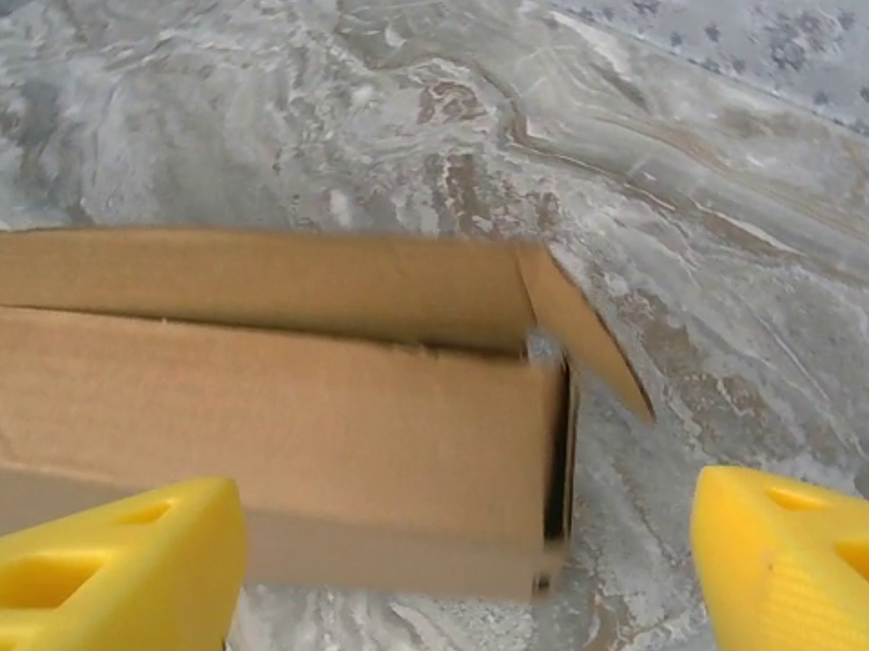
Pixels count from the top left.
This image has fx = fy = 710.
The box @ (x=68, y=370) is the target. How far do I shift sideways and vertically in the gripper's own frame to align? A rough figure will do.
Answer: left: 0.11 meters, down: 0.05 meters
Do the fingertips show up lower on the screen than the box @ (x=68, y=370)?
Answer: yes
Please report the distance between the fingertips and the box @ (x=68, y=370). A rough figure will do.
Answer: about 0.16 meters
